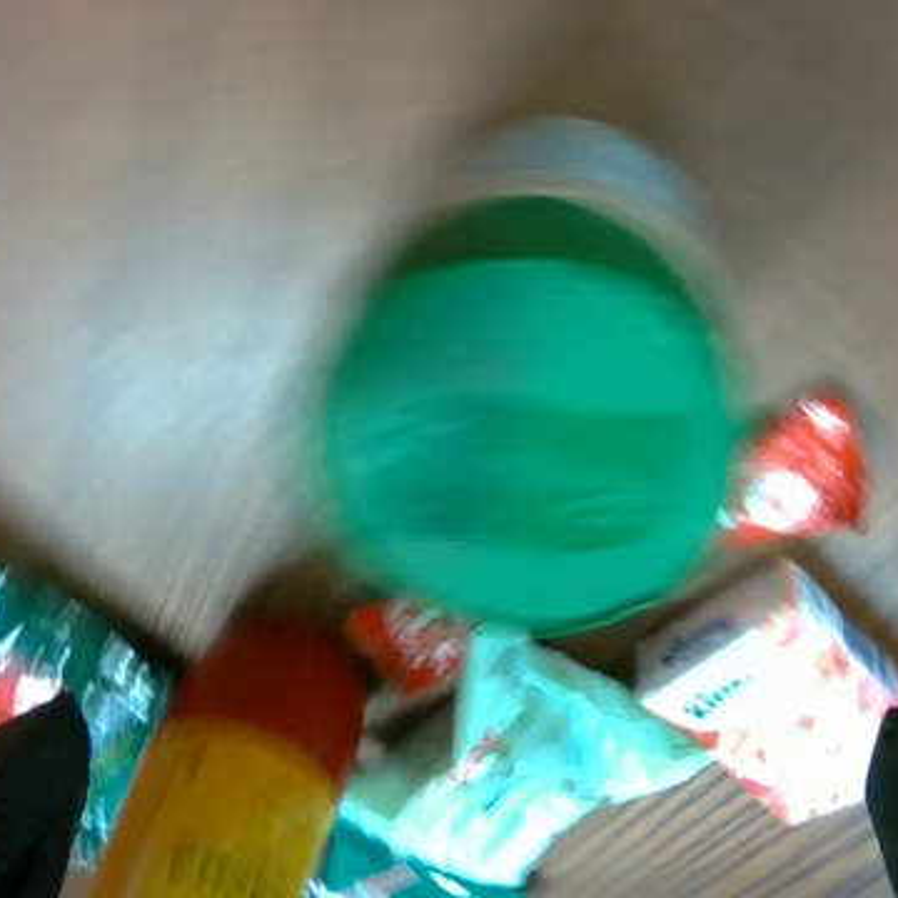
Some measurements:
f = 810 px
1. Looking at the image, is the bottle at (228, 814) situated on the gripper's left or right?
left
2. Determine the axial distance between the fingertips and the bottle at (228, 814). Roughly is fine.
0.08 meters
